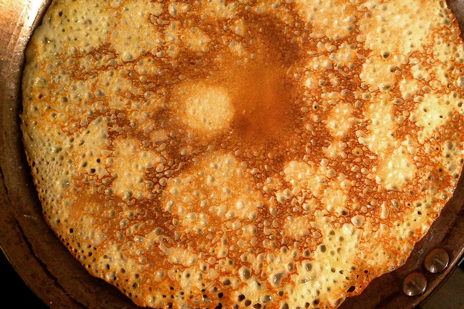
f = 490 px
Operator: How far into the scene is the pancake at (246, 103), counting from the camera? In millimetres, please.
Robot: 237 millimetres
